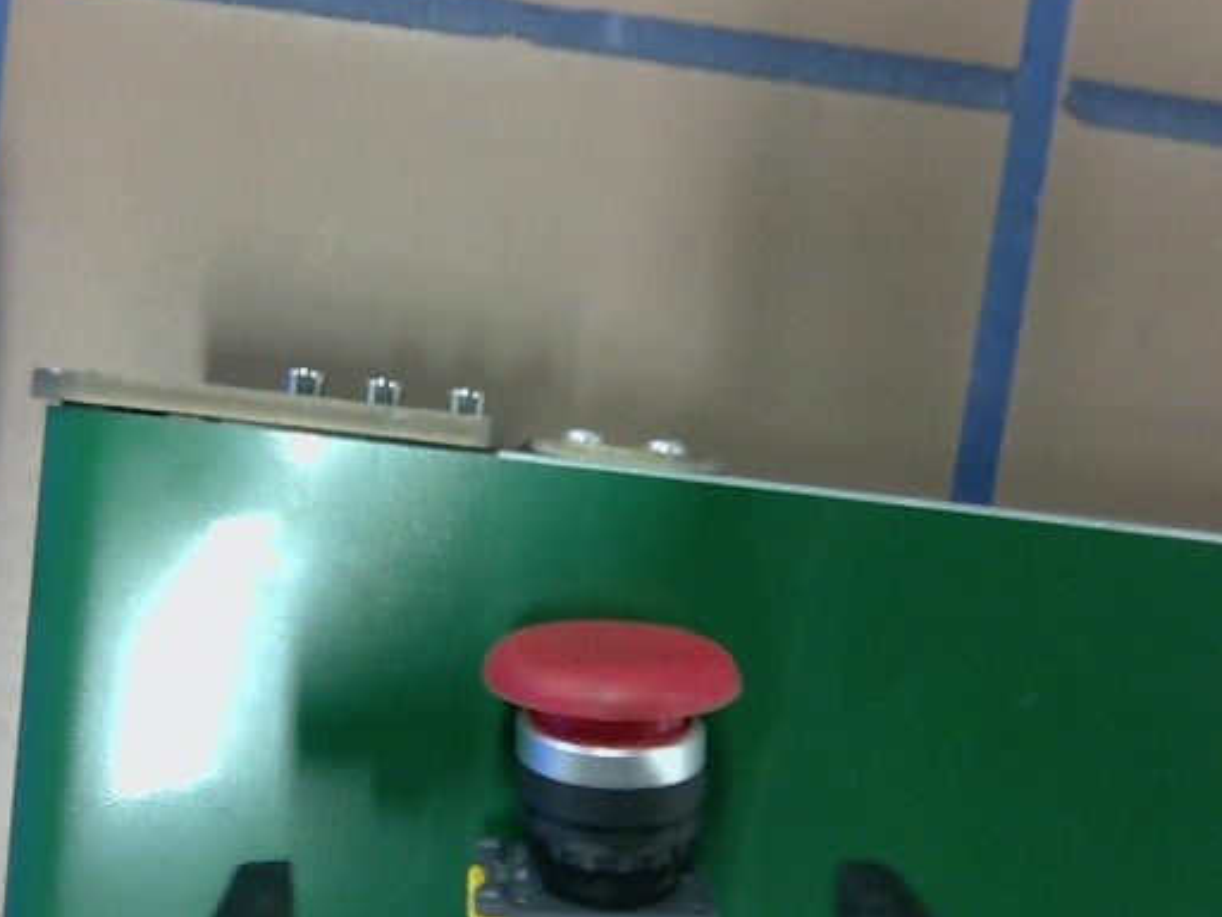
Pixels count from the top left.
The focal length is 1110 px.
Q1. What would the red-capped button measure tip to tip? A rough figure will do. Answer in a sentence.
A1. End to end, the red-capped button spans about 4 cm.

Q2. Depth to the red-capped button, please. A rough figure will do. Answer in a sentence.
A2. The red-capped button appears at a camera distance of 18 cm.

